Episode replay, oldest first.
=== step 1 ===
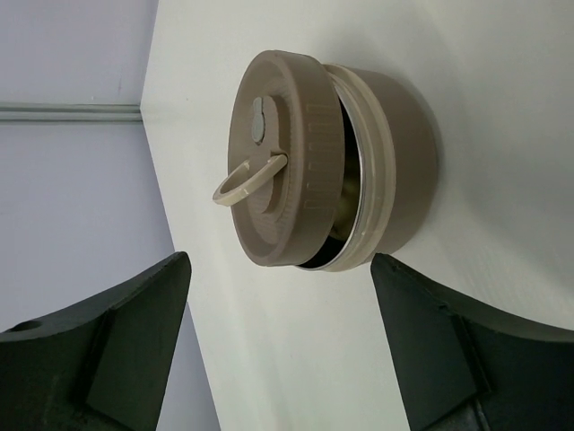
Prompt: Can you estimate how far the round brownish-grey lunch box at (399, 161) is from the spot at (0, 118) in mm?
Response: ~782 mm

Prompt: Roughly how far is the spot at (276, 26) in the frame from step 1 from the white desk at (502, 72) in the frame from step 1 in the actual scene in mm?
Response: They're about 190 mm apart.

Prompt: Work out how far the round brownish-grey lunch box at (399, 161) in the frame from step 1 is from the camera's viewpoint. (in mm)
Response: I'd say 165 mm.

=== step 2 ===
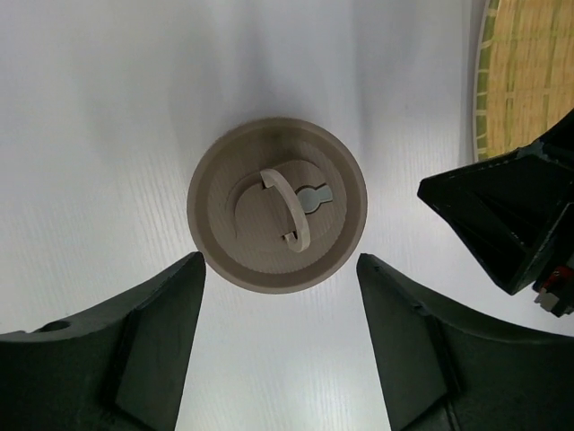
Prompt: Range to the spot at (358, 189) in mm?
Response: 217 mm from the camera.

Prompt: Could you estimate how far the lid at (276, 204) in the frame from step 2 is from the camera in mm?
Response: Around 220 mm.

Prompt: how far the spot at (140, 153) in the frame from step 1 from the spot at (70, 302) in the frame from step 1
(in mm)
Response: The distance is about 336 mm.

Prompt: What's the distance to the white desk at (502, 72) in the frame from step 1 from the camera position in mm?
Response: 146 mm or so.

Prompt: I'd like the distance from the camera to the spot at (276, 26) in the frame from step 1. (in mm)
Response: It's 279 mm away.

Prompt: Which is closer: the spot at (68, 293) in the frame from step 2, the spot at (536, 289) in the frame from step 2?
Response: Should be the spot at (536, 289) in the frame from step 2.

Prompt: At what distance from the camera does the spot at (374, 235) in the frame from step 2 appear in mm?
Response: The depth is 299 mm.

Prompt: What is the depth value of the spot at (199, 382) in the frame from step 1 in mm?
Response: Close to 646 mm.

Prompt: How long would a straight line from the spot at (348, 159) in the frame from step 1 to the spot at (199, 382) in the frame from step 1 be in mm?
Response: Straight line: 619 mm.

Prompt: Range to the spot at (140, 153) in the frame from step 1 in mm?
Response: 764 mm.

